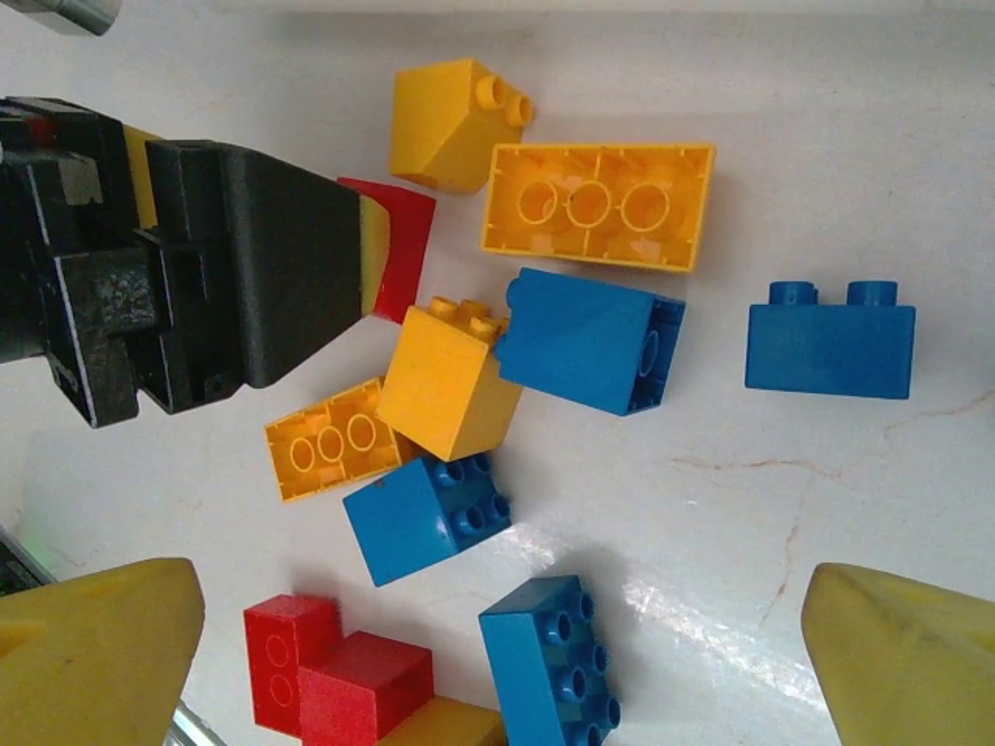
<question>How long is the blue lego at (588, 342) in reality? (in millimeters)</question>
<answer>47 mm</answer>
<question>width check, the blue lego at (588, 342) vs 60 mm: is it wider
Yes or no?</question>
<answer>no</answer>
<question>Does the yellow brick at (446, 397) surpass 20 mm in width? Yes or no?</question>
<answer>yes</answer>
<question>Camera-wise, the yellow brick at (446, 397) or the blue lego at (588, 342), which is closer?</question>
<answer>the blue lego</answer>
<question>How far is the blue block at (848, 350) from me, looking through this camera? (in millimeters)</question>
<answer>127 mm</answer>
